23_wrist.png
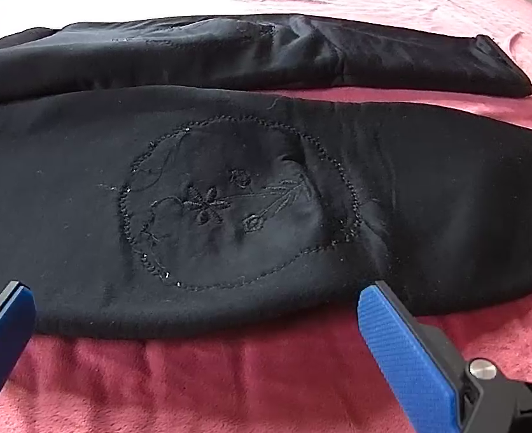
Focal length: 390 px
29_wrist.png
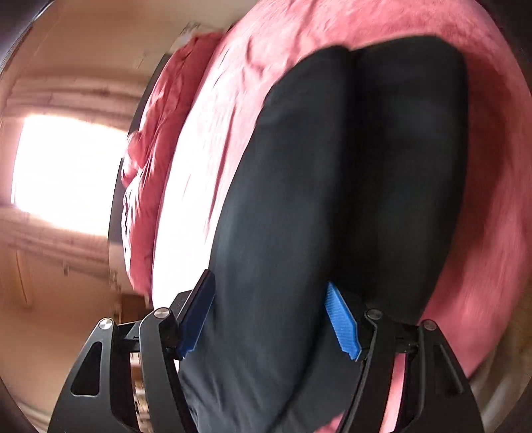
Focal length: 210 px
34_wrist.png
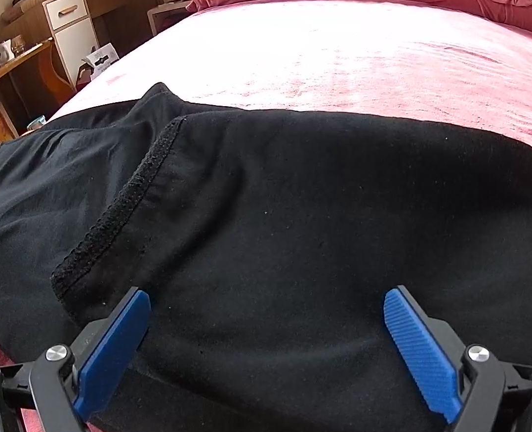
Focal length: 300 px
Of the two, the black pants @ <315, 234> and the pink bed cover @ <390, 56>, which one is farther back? pink bed cover
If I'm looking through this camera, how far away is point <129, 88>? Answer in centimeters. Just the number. 35.8
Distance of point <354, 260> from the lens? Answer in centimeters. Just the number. 12.2
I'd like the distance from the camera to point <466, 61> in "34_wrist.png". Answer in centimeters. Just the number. 32.2
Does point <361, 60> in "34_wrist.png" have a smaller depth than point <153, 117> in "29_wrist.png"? Yes
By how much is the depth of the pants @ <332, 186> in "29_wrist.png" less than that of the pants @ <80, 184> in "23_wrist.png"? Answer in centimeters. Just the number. 11.7
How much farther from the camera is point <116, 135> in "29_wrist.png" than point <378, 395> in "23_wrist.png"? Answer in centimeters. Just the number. 117.7
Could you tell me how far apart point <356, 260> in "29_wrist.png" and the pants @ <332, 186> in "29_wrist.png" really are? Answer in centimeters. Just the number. 4.3
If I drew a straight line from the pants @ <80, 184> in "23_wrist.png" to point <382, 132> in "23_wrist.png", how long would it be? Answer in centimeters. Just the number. 21.5
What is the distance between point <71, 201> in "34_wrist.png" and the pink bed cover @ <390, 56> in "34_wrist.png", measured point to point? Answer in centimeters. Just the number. 38.0
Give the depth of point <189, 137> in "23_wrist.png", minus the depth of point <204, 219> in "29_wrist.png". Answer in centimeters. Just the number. -4.3
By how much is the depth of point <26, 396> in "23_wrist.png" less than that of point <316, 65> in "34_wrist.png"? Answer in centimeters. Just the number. 17.2
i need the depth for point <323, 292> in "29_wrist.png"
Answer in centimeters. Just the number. 10.4
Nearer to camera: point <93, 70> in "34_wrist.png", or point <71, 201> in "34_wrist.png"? point <71, 201> in "34_wrist.png"
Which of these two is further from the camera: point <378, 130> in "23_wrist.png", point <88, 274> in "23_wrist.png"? point <378, 130> in "23_wrist.png"
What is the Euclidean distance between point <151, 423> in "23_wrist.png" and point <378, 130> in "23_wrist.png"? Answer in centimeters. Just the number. 24.2
